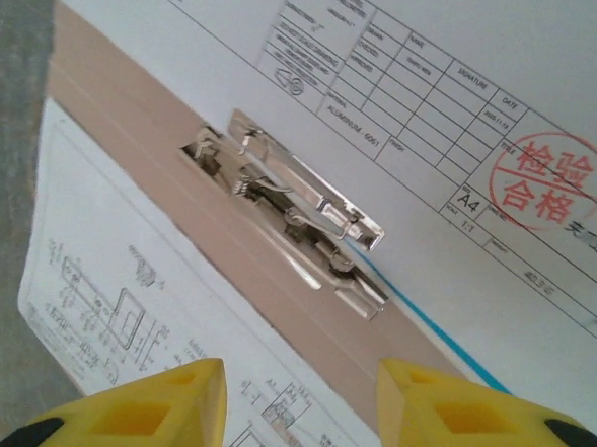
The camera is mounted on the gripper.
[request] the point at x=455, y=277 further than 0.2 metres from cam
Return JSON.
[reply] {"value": false}
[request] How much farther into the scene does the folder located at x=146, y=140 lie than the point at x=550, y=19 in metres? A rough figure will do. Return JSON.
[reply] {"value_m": 0.10}
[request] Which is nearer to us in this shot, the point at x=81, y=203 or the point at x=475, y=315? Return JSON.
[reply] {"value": "point at x=475, y=315"}
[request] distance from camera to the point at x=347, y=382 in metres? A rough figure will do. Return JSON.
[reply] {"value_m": 0.16}
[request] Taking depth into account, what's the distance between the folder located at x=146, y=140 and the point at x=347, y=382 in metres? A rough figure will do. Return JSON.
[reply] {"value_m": 0.14}
